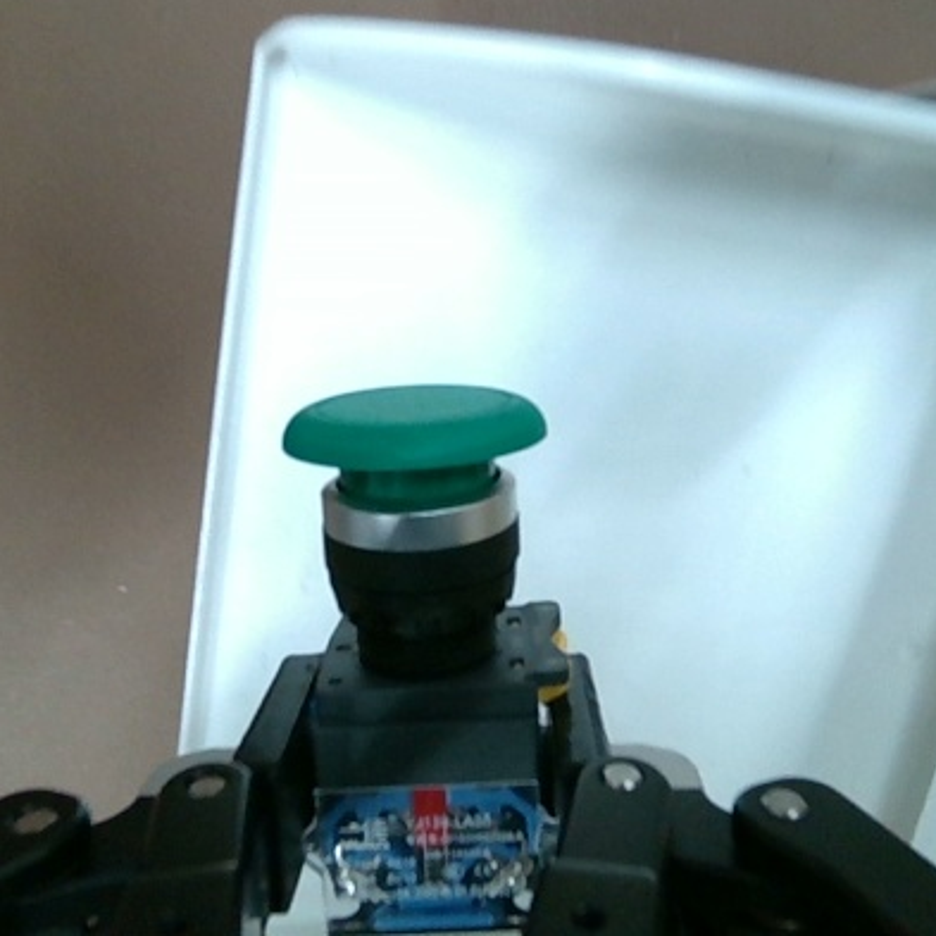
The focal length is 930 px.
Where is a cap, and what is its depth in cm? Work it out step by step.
Position in the image: (417, 427)
Edges: (284, 448), (522, 448)
Apparent size = 522 - 284 = 238 px
Real size: about 3.5 cm
Depth = focal length * real size / apparent size = 930 * 3.5 / 238 = 13.7 cm
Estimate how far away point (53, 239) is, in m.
0.307
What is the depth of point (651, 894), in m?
0.088
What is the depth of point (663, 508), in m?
0.241
